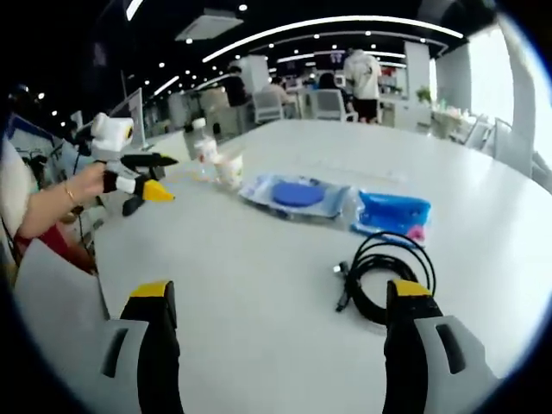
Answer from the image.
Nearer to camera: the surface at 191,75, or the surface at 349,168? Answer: surface at 349,168
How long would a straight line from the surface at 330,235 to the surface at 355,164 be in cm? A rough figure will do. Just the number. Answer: 27
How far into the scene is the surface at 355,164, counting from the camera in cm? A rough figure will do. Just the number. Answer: 45
